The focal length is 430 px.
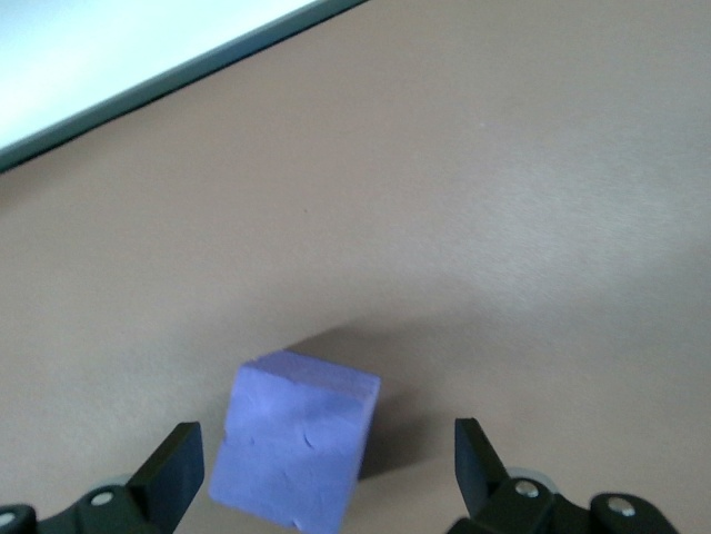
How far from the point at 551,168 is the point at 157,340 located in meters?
0.241

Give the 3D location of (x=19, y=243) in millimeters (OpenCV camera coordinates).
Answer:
(-214, -16, 269)

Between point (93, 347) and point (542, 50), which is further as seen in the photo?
point (93, 347)

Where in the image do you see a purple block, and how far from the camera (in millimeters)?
[294, 445], 185 millimeters

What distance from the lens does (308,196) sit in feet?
0.798

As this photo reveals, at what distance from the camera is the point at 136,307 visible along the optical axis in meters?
0.255

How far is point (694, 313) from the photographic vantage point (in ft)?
0.691

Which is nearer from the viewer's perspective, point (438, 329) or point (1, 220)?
point (438, 329)

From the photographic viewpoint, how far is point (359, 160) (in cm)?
24.0

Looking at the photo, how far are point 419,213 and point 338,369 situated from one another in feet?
0.308

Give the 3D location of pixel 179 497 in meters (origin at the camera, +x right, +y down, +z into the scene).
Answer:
(-0.054, 0.069, 0.129)

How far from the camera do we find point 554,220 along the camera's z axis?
0.731 feet

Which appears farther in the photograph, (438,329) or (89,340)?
(89,340)

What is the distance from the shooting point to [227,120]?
253 millimetres

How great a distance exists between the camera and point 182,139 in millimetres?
256

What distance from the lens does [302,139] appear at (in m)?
0.245

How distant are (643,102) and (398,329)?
0.173 meters

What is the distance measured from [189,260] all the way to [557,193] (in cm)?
20.8
